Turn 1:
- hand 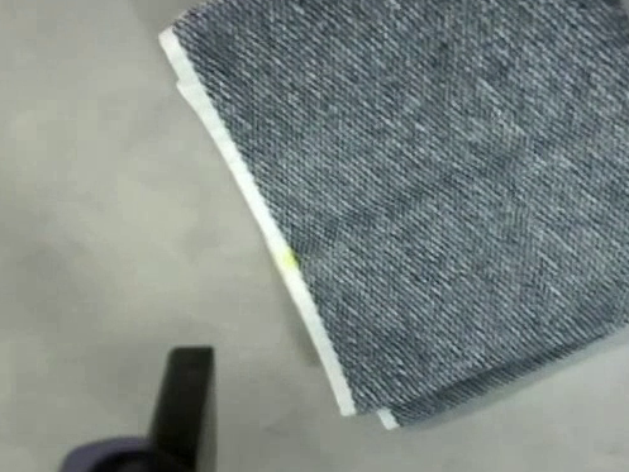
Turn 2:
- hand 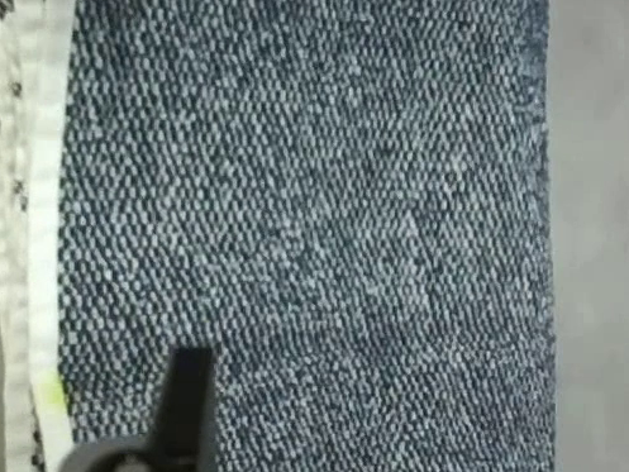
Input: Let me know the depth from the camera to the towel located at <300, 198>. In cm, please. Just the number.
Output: 28.3
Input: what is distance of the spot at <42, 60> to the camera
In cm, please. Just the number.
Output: 23.2
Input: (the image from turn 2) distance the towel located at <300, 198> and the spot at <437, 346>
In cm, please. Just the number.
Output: 7.7
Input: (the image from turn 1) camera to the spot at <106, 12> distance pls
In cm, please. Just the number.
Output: 47.7
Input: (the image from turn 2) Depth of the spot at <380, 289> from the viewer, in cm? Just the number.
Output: 30.4
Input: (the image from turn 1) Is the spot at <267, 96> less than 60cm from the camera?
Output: yes
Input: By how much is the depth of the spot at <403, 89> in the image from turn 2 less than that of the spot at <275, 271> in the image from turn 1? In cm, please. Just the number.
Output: 22.2
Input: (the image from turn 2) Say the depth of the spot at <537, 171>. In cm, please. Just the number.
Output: 33.1
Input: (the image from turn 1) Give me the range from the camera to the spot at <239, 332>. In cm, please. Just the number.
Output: 53.6
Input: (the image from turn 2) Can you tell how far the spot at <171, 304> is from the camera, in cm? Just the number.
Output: 26.0
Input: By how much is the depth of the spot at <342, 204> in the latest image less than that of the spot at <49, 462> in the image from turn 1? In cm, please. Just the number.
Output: 27.5
